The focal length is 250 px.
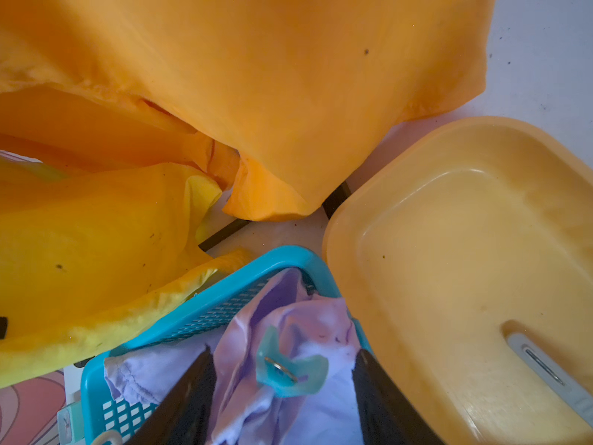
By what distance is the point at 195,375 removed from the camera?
69 millimetres

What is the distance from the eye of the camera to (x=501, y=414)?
20.3 cm

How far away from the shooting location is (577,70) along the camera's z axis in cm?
20.1

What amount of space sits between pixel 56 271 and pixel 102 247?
0.032 metres

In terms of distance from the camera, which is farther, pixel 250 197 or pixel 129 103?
pixel 250 197

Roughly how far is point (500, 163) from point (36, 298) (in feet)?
1.074

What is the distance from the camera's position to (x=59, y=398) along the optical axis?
55.4 centimetres

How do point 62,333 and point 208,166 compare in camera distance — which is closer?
point 62,333

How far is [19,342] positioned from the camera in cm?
11.6

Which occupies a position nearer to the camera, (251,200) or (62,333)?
(62,333)

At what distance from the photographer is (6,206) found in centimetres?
15.1

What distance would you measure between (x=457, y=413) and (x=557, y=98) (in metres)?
0.250

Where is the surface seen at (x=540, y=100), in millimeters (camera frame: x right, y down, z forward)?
(196, -92, 209)

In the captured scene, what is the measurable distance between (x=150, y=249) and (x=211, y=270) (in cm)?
6.1

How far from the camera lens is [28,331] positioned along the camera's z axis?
0.429ft

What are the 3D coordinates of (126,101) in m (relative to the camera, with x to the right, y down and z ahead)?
(-0.128, -0.085, 0.181)

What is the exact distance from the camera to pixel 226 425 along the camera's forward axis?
8.0cm
